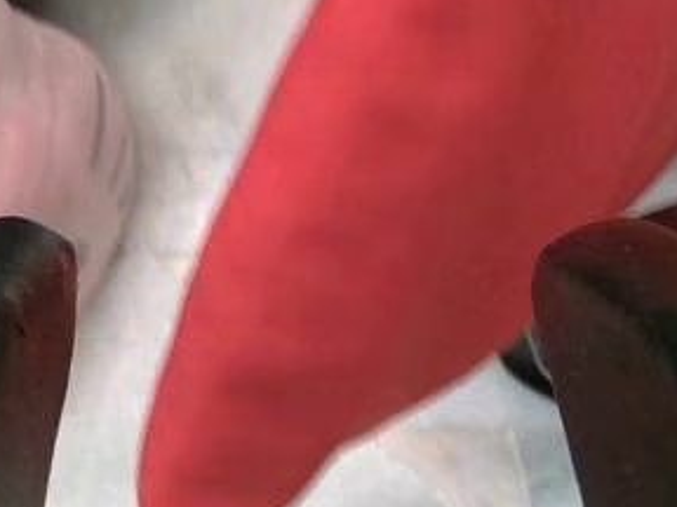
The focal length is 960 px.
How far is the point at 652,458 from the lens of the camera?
7.9 cm

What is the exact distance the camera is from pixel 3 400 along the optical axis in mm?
70

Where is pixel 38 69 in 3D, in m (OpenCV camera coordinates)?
(-0.187, -0.115, 0.575)

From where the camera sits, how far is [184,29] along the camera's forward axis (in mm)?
809

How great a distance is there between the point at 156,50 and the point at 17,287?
2.488ft

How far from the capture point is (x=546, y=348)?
106 mm

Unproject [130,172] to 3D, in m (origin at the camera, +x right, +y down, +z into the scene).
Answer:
(-0.156, -0.061, 0.701)

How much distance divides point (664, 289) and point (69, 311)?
5.8 centimetres

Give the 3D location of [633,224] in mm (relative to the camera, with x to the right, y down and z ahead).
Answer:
(30, -3, 101)

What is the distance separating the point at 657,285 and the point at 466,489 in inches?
25.64

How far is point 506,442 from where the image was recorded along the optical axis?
2.329ft

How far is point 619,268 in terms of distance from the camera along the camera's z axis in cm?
9.1

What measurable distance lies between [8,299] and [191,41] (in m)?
0.76

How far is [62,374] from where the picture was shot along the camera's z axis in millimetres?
97

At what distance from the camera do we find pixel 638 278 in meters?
0.09

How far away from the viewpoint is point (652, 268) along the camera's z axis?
8.9 centimetres
